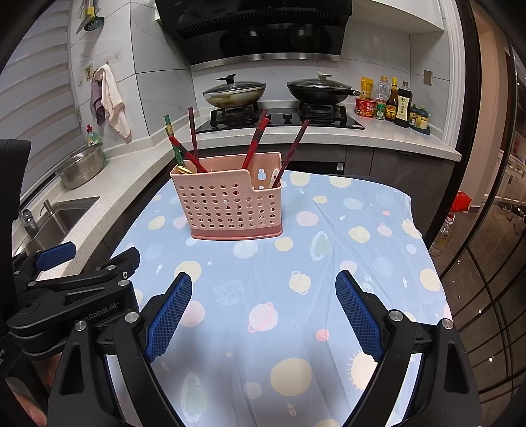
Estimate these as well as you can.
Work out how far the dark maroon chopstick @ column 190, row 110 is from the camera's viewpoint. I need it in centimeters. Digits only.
30.7
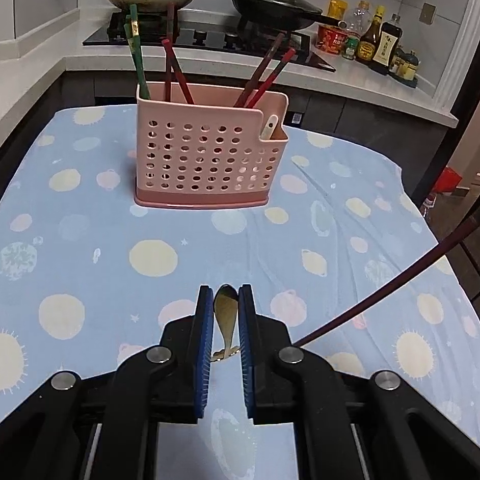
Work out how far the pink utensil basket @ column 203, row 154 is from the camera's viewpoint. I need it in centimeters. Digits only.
35.5
